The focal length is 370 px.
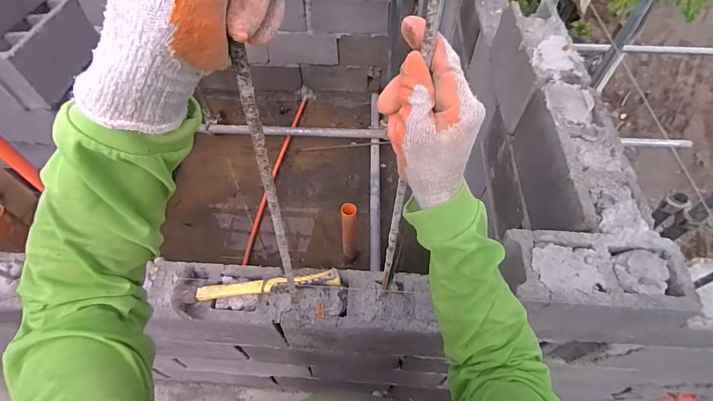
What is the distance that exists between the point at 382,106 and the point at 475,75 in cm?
115.4

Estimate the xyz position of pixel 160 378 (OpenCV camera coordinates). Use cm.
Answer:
(-69.7, 63.4, 130.7)

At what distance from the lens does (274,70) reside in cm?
214.2

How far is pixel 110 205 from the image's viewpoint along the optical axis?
257mm

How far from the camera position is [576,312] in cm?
58.9

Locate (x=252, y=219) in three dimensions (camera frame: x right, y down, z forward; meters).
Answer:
(-0.525, 0.094, 1.867)

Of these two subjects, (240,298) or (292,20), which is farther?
(292,20)

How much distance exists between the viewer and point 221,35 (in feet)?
0.639

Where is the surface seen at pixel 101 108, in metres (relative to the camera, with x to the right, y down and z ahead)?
(-0.144, -0.052, 0.208)

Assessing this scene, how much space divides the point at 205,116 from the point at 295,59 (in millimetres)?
592

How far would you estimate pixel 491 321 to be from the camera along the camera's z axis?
380 mm

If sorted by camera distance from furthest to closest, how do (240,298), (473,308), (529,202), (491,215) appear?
(491,215) → (529,202) → (240,298) → (473,308)

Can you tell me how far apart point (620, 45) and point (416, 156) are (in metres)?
1.673

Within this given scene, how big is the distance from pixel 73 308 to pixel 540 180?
81.4 cm

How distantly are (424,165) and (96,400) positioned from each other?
0.298 m

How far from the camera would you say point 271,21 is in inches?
8.57

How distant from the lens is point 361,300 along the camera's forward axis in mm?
744

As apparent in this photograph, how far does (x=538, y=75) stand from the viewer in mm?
854

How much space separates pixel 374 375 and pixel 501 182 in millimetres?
699

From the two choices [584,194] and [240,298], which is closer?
[584,194]

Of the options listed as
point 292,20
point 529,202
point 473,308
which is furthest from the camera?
point 292,20

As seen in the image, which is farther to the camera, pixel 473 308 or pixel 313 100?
pixel 313 100

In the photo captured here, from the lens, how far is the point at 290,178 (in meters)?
1.981
